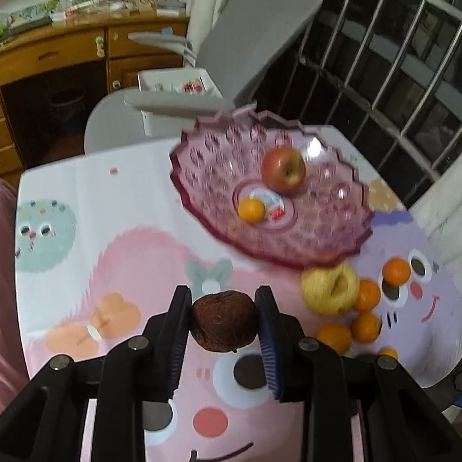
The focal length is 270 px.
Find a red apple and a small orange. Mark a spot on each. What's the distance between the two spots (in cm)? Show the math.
Red apple: at (283, 170), depth ≈ 34.7 cm
Small orange: at (251, 210), depth ≈ 33.1 cm
Gap across the image ≈ 7.4 cm
Depth gap = 34.7 - 33.1 = 1.6 cm
Total distance = √(gap across the image² + depth gap²) = √(7.4² + 1.6²) = 7.6 cm
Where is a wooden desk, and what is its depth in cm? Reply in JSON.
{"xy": [17, 76], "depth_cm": 69.3}
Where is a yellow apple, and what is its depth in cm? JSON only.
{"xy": [328, 288], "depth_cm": 25.5}
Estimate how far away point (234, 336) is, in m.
0.105
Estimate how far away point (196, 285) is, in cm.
29.1
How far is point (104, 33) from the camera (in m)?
0.751
